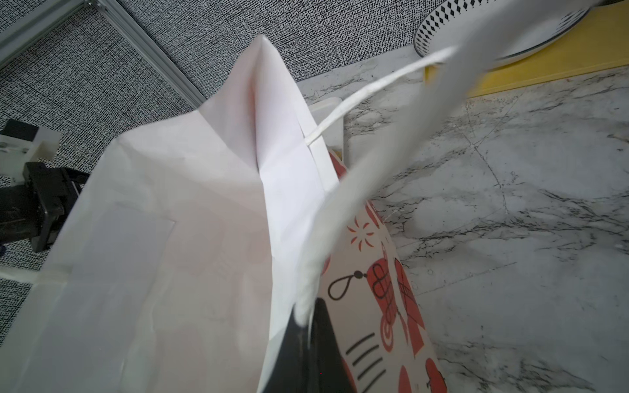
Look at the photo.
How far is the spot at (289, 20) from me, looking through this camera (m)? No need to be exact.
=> 0.51 metres
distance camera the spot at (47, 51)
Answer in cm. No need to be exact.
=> 49 centimetres
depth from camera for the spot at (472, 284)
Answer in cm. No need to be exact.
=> 22 centimetres
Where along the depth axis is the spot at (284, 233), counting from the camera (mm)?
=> 122 millimetres
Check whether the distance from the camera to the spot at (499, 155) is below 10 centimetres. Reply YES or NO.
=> NO
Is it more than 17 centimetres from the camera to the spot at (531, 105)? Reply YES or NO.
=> YES
